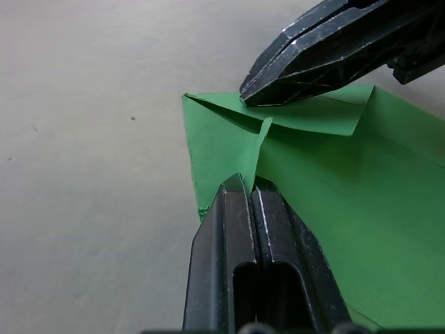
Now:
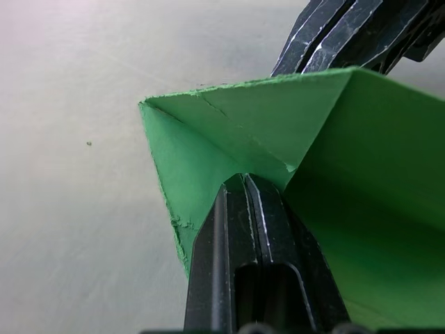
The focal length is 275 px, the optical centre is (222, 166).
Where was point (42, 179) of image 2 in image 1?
[84, 138]
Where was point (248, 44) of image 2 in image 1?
hidden
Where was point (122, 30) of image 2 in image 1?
[187, 26]
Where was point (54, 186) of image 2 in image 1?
[92, 147]
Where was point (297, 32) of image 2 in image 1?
moved
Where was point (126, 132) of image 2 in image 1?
[167, 114]
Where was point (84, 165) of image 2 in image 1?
[122, 135]
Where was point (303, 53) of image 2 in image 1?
moved
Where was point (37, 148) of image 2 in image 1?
[87, 111]
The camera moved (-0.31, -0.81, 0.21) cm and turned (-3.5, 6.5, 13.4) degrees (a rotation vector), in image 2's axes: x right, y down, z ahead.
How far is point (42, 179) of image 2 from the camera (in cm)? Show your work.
Same point in image 1: (84, 138)
Lens distortion: small
Without the rotation = (84, 138) rotated by (3.5, -6.5, -13.4) degrees = (37, 158)
Shift in y = 158 - 179 = -21 px
Pixels from centre = 158 - 166 = -8 px
Depth = (focal length * move down - pixels from centre * move ahead) / shift = (275 * (-0.81) - (-8) * 0.21) / (-21) = (-222.75 - (-1.68)) / (-21) = -221.07 / (-21) = 10.5 cm
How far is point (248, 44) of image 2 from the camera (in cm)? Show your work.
Same point in image 1: hidden, so can't triangulate
Estimated depth ≈ 14.9 cm
